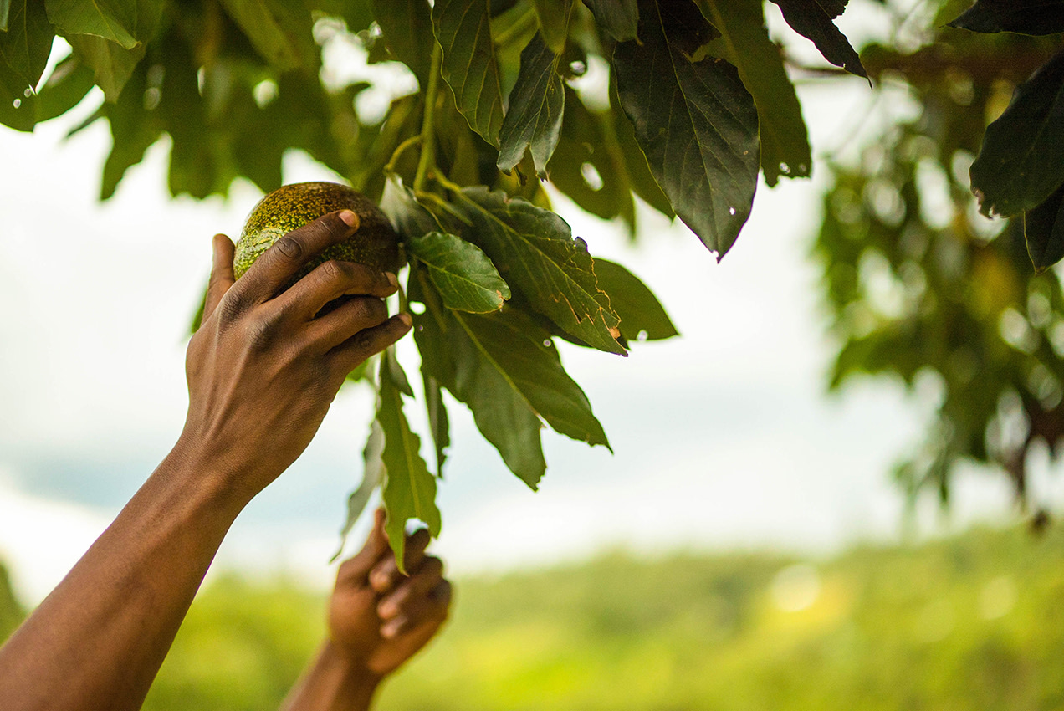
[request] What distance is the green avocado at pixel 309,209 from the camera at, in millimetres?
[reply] 650 mm
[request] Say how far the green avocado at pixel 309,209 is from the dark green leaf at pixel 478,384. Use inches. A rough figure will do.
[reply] 5 in
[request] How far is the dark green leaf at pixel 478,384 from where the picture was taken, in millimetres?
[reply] 682 mm
